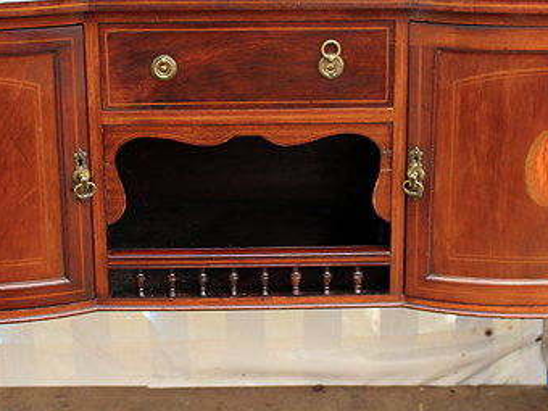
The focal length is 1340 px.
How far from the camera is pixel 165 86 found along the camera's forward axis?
1976 mm

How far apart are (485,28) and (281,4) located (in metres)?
0.30

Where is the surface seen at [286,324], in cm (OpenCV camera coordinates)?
(2, 24, 274)

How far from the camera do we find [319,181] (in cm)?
244

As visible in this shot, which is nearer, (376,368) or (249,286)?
(249,286)

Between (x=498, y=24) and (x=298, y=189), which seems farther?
(x=298, y=189)

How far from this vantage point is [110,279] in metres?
2.11

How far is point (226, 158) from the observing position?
96.3 inches

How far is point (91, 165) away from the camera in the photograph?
2.02m

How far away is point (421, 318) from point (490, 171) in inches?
30.8

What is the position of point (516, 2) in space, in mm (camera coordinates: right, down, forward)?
(343, -287, 1906)

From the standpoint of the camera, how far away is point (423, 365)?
9.11 ft

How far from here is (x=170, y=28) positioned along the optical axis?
6.40 ft

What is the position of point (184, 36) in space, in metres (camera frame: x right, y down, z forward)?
(-0.13, -0.25, 1.95)

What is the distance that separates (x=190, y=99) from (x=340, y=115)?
0.22 meters

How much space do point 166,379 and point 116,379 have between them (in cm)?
10

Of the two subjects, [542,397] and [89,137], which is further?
[542,397]

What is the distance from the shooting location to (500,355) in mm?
2781

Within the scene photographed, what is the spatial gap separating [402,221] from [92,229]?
0.48 metres

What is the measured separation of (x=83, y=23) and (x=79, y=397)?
1031mm

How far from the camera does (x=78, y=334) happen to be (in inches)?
108
